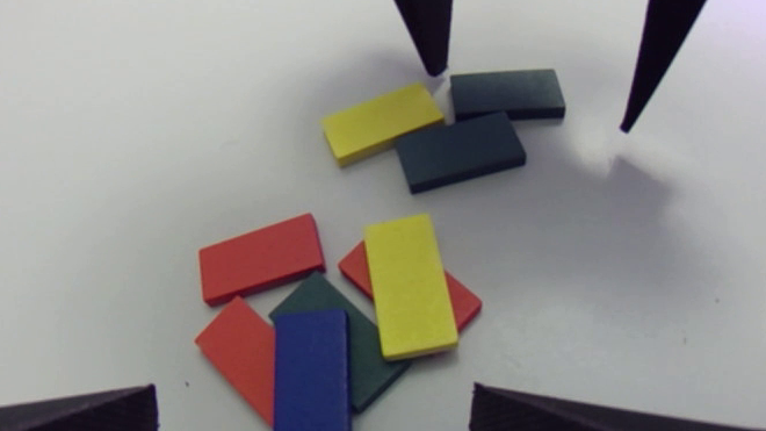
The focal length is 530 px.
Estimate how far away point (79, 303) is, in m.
0.193
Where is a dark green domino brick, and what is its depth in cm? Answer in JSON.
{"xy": [464, 151], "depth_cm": 17.0}
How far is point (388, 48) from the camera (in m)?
0.211
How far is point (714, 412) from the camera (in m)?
0.114
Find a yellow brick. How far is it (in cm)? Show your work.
Location: (361, 130)
Edge pixels: (329, 143), (434, 103)
Apparent size = √((434 − 329)² + (143 − 103)²) = 112 px
Physical size ≈ 4.2 cm
Depth = focal length × physical size / apparent size = 530 × 4.2 / 112 = 19.9 cm
